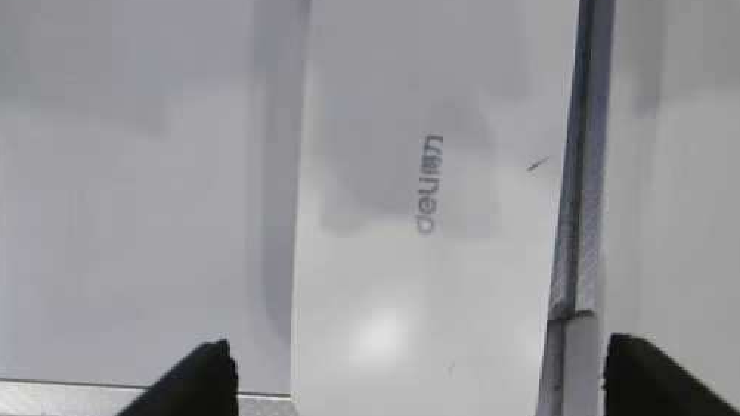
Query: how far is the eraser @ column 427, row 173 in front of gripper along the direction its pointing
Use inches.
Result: Still 2 inches.
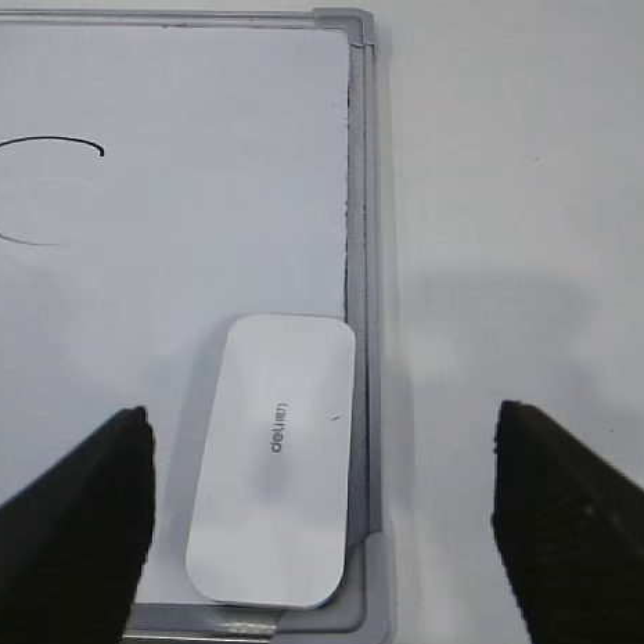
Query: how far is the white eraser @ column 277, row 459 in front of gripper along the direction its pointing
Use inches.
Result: Still 5 inches.
